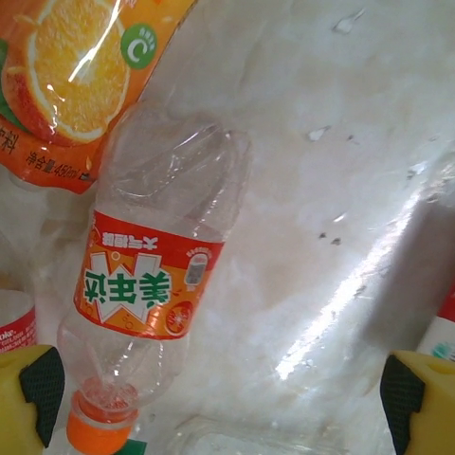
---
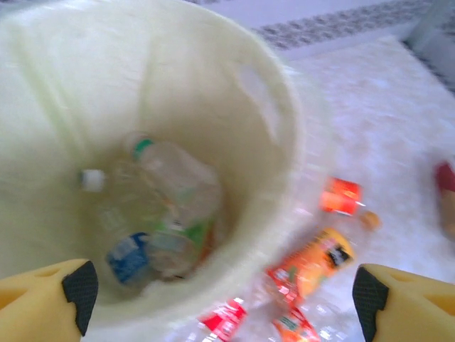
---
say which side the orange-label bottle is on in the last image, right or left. right
